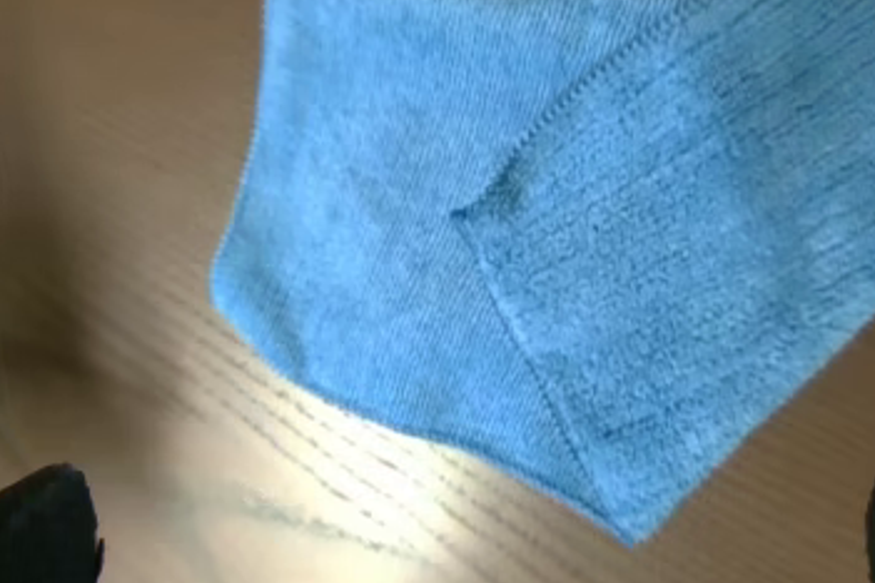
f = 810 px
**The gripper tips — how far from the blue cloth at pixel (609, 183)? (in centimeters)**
14.9

